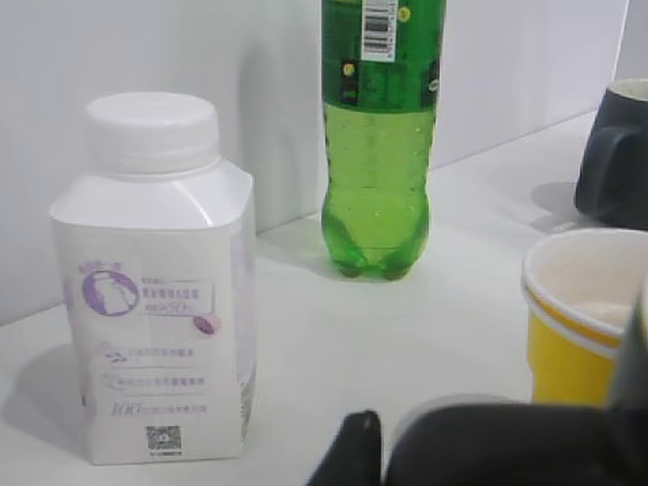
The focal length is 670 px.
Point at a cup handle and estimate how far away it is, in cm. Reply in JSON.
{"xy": [594, 200], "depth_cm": 41.5}
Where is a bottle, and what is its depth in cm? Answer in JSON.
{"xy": [383, 26], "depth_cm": 30.4}
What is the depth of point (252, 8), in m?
0.373
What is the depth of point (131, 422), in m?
0.228
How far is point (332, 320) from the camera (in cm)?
32.7
